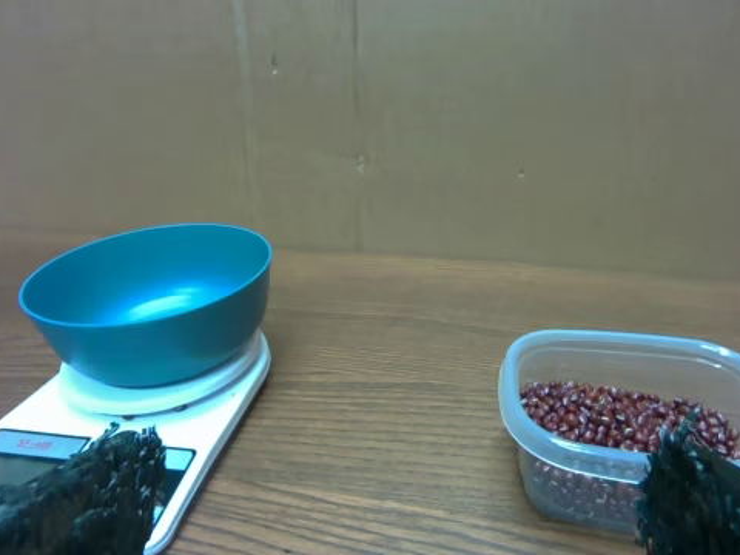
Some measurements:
Input: In a list sorted by decreasing x-coordinate, would an object exactly at the image centre come after or before the scale at [48, 429]?
Output: before
Input: In a horizontally flipped print of this photo, which half, left or right, should you tell a friend to check for the bowl at [144, 306]?
Output: right
Input: Stitching this image onto the left end of a panorama, would the bowl at [144, 306] sit nearer the stitch line than the far edge?
Output: no
